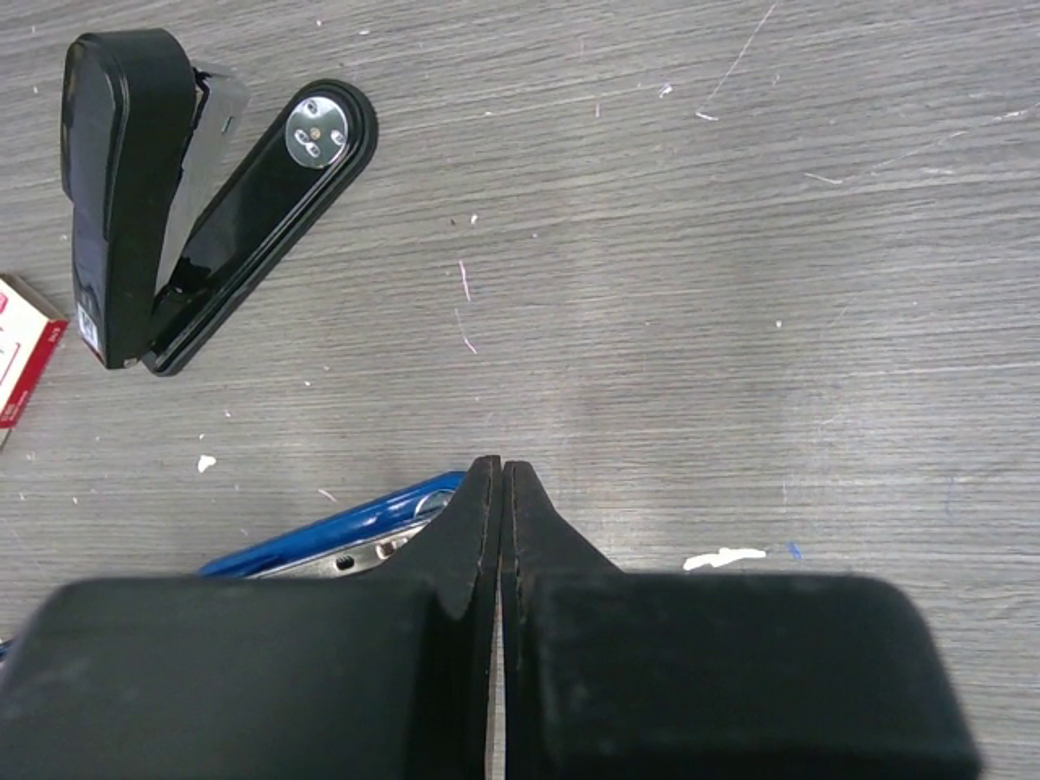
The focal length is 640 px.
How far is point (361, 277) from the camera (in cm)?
27.4
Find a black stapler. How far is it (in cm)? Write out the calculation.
Pixel: (168, 260)
Edge pixels: (73, 202), (332, 202)
Span in the image = 332 - 73 = 259 px
Real span ~ 9.4 cm
Depth = focal length * real span / span in the image = 640 * 9.4 / 259 = 23.2 cm
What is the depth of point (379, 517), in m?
0.276
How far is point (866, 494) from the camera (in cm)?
23.4
